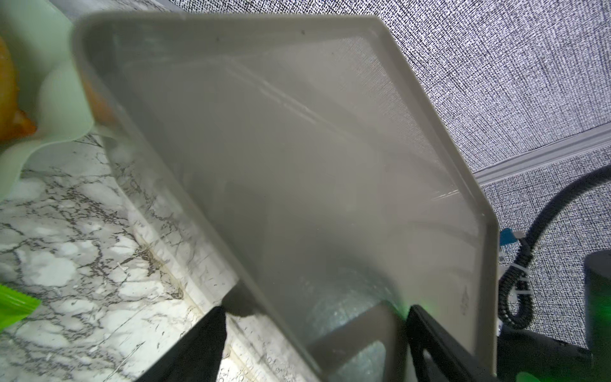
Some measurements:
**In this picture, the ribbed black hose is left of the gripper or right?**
Right.

